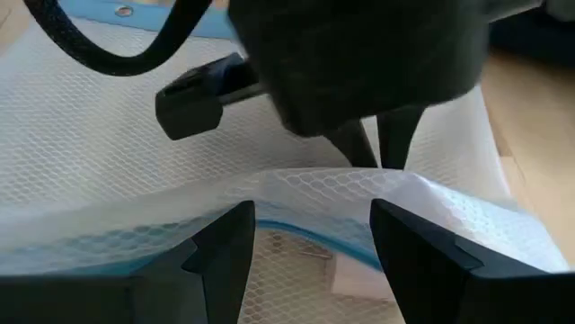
Distance from the fingertips to the pouch at (309, 191): 3 cm.
